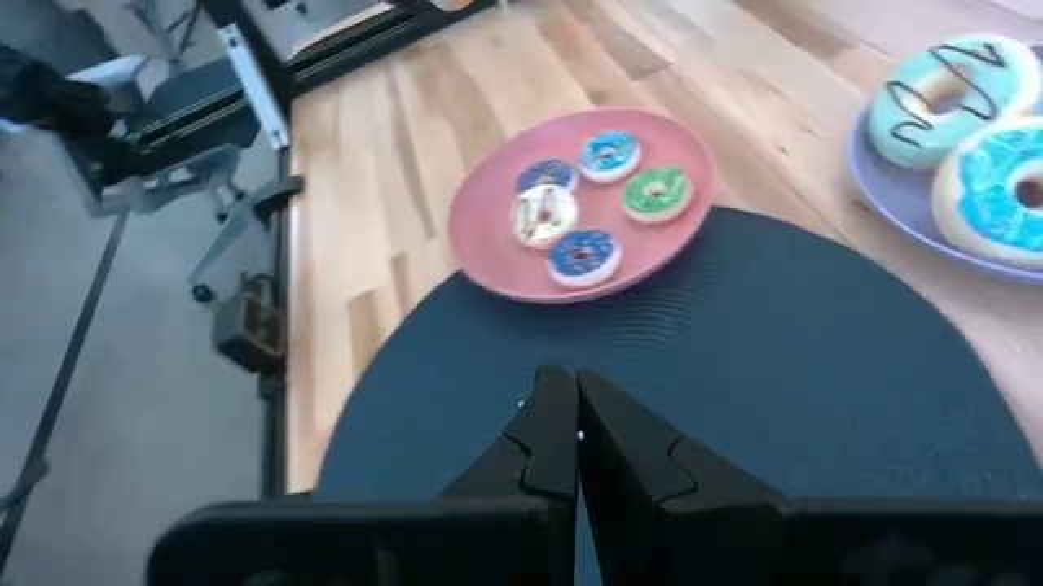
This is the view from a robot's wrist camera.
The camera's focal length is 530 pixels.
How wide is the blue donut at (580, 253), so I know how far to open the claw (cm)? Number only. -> 4.4
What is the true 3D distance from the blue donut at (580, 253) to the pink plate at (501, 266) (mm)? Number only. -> 61
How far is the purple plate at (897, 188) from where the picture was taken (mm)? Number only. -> 331
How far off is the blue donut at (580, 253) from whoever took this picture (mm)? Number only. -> 363
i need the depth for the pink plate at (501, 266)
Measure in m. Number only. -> 0.387
